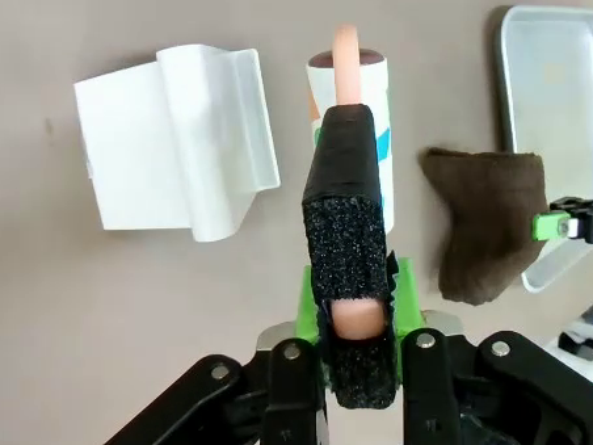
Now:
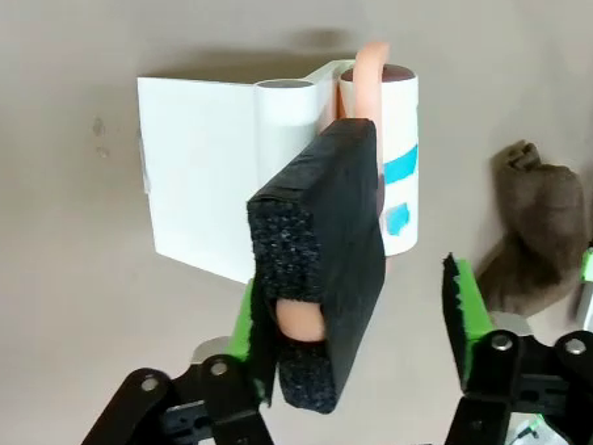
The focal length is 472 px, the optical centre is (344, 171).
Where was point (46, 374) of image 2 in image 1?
[24, 364]
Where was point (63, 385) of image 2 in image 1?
[40, 373]
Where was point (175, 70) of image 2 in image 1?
[102, 75]
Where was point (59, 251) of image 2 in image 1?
[25, 238]
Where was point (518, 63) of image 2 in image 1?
[386, 38]
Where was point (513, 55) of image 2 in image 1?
[380, 32]
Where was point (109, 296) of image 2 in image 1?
[70, 275]
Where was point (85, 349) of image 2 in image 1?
[56, 332]
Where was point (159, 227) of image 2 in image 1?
[104, 204]
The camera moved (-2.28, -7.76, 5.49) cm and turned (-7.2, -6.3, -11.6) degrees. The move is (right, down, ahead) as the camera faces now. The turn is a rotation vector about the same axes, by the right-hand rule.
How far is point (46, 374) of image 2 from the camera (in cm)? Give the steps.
In image 1: (24, 364)
Lens distortion: too large to triangulate
Depth by eye ~ 25.1 cm
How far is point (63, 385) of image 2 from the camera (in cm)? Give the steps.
In image 1: (40, 373)
Lens distortion: too large to triangulate
Depth by eye ~ 25.8 cm
